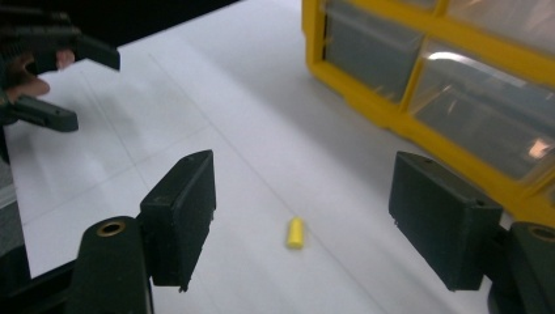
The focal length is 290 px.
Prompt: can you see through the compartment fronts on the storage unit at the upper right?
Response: Yes, the compartment fronts are see-through.

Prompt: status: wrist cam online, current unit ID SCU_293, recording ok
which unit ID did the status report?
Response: SCU_293

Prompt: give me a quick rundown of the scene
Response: Two black gripper fingers reach in over a white table with a small yellow cylinder between them. A yellow-framed unit with clear compartments is at the upper right. Another black gripper-like device is at the upper left, with part of a hand by it.

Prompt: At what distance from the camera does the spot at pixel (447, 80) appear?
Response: Around 9.0 inches.

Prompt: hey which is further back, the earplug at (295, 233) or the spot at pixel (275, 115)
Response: The spot at pixel (275, 115).

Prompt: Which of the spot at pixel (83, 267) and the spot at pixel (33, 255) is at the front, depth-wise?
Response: The spot at pixel (83, 267).

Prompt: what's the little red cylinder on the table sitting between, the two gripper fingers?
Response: It does sit between the two gripper fingers, but the little cylinder is yellow, not red.

